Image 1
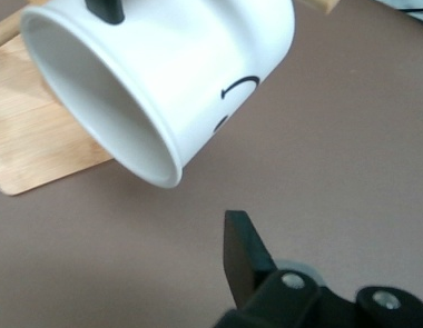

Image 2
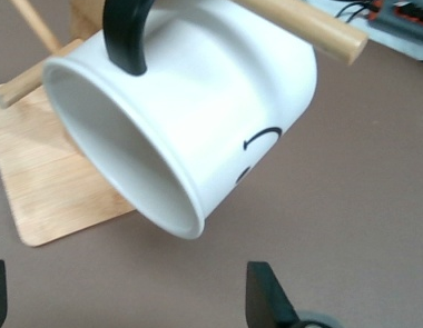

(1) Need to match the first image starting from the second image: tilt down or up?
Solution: down
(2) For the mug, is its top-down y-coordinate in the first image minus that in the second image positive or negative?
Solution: negative
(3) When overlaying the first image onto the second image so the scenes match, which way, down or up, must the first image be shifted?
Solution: down
